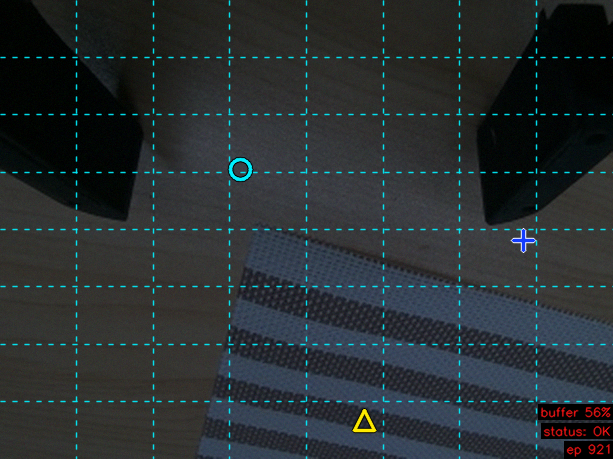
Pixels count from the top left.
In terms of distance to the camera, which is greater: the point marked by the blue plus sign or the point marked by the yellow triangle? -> That's the point marked by the yellow triangle.
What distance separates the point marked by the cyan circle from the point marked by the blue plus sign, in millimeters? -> It's about 78 mm.
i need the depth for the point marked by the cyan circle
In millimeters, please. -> The point marked by the cyan circle sits about 107 mm away.
